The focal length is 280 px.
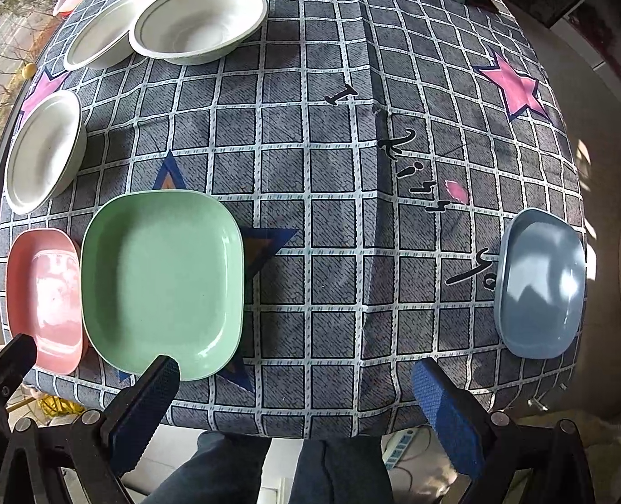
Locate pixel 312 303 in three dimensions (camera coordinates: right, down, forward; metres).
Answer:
(0.001, 0.043, 0.229)

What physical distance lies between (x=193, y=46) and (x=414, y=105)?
236mm

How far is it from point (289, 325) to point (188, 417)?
0.136m

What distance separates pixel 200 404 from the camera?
0.214 metres

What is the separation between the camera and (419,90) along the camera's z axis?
0.244 m

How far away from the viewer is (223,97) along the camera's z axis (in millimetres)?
225

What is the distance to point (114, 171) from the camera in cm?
21.9

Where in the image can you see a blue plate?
[540,282]

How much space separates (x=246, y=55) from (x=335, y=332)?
0.279 metres

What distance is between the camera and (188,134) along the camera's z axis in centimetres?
22.1

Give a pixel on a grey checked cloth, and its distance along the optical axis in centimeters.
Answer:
(336, 149), 23.3 centimeters

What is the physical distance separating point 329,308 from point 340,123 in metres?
0.163

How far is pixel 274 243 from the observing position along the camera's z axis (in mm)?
230

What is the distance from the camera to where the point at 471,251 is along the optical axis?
0.247 meters

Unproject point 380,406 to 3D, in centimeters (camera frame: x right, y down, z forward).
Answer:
(6.9, 14.6, 23.2)

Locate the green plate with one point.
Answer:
(162, 280)

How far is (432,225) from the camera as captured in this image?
0.802 ft
